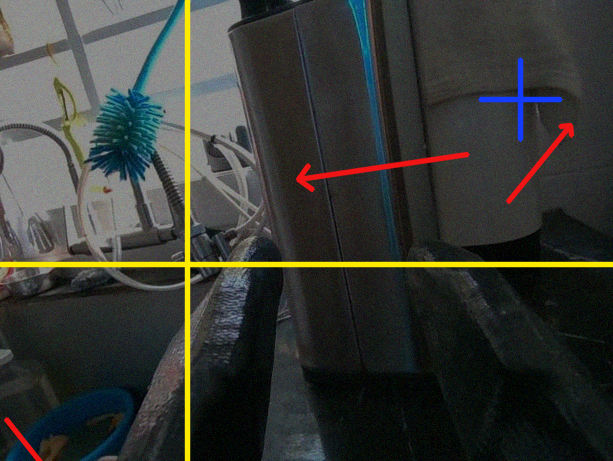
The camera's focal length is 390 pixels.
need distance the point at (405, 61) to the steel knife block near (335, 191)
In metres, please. ~0.075 m
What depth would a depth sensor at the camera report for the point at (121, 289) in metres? ~0.556 m
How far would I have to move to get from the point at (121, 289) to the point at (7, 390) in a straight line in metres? ~0.241 m
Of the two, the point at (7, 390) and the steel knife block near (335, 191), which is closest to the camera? The steel knife block near (335, 191)
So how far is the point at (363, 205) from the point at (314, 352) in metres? ~0.110 m
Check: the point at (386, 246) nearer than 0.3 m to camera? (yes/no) Yes
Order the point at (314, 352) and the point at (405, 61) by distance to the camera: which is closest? The point at (405, 61)
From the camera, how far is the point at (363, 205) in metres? ~0.213 m
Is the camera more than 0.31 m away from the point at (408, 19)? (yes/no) No
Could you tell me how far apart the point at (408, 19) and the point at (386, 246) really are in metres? ~0.118 m
